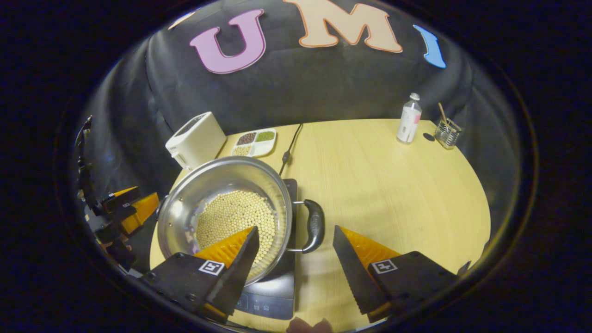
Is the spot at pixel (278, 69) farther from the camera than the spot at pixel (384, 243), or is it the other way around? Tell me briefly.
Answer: The spot at pixel (278, 69), it's more distant.
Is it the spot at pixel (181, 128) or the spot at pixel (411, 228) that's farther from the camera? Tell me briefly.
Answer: The farther one is the spot at pixel (181, 128).
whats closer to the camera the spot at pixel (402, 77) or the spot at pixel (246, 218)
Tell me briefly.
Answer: It's the spot at pixel (246, 218).
